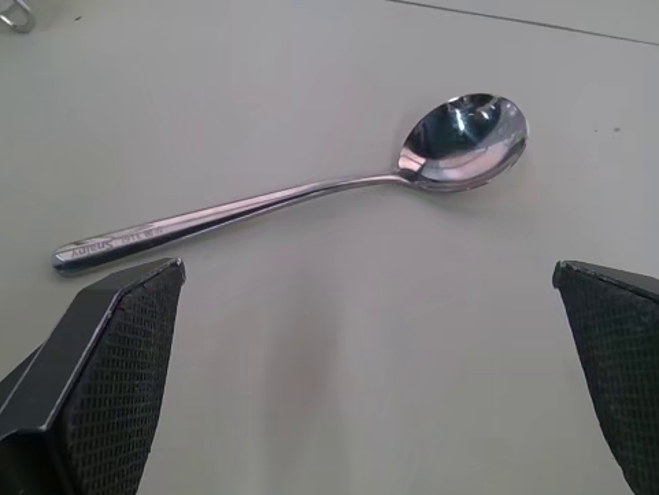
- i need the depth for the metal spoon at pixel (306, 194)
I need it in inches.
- 7.7 in
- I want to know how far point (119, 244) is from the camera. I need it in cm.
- 16.7 cm
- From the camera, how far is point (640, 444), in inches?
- 3.1 in
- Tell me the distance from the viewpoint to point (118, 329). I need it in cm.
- 7.0 cm
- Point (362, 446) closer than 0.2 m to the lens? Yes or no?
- Yes
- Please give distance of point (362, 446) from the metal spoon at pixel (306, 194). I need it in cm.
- 8.9 cm
